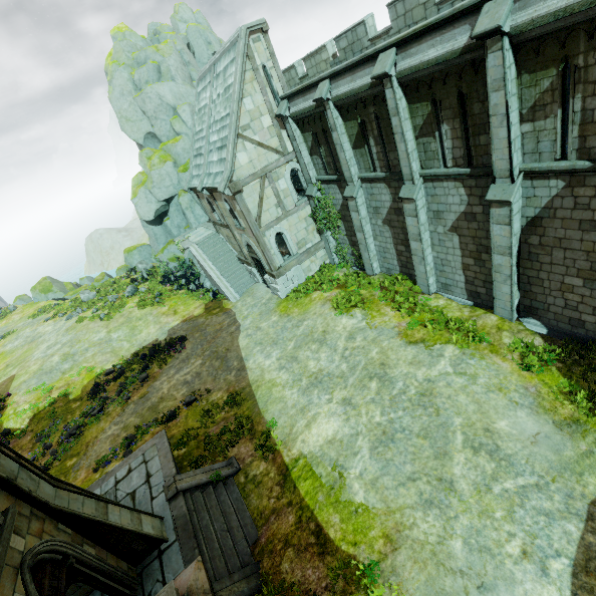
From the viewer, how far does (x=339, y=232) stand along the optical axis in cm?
1957

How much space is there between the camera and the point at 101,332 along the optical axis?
2588cm

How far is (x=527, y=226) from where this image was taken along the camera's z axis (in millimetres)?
10389

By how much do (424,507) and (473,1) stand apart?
1310 cm

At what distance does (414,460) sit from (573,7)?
11560mm

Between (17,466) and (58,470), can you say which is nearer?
(17,466)

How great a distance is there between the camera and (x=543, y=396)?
981 centimetres

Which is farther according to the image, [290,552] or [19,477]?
[290,552]

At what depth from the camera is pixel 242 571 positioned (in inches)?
340

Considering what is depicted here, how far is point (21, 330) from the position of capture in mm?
34493

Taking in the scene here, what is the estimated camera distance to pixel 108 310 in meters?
28.4

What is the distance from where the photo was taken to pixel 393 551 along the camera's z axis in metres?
7.93

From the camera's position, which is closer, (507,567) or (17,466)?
(507,567)

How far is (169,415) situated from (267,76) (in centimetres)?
1846

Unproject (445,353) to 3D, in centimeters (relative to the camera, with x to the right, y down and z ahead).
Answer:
(553, 207, 1195)

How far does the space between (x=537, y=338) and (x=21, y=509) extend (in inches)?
615

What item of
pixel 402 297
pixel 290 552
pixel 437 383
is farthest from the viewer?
pixel 402 297

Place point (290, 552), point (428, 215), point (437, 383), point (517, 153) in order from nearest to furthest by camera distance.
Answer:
1. point (290, 552)
2. point (517, 153)
3. point (437, 383)
4. point (428, 215)

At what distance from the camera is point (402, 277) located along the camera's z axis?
16.4 m

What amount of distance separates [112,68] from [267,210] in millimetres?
23923

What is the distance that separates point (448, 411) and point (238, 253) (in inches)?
733

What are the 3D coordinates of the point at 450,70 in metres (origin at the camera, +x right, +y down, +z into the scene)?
(4.63, -6.93, 9.65)

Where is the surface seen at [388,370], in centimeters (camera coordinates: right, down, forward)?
(350, 279, 1236)
